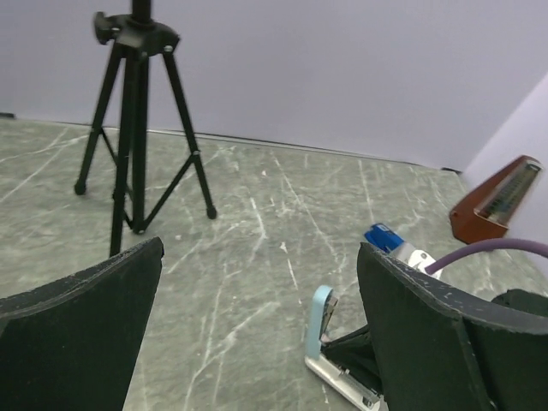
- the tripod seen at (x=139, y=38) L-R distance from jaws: left 11.7 cm
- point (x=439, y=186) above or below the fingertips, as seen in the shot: above
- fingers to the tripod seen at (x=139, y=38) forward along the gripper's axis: 22.6 cm
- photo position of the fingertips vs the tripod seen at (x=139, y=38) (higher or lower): lower
